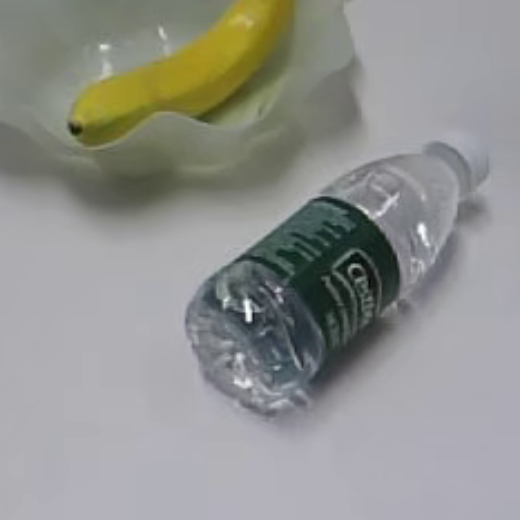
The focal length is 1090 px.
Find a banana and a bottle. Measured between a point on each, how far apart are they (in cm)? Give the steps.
Banana: at (199, 76), depth ~ 57.4 cm
Bottle: at (313, 284), depth ~ 44.4 cm
Offset in the image plane ~ 13.6 cm
Depth offset = 57.4 - 44.4 = 13.0 cm
Distance = sqrt(offset in the image plane**2 + depth offset**2) = sqrt(13.6**2 + 13.0**2) = 18.8 cm
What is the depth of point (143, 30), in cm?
65.1
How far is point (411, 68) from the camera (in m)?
0.65
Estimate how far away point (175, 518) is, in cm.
43.2
